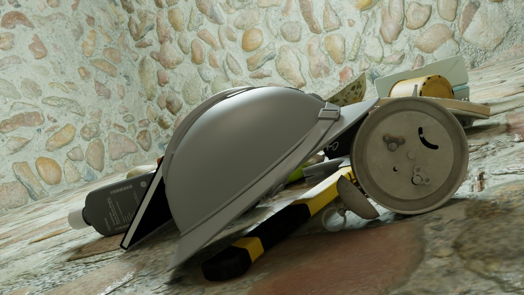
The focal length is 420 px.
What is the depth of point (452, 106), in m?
0.726
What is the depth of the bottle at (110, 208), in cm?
71.2
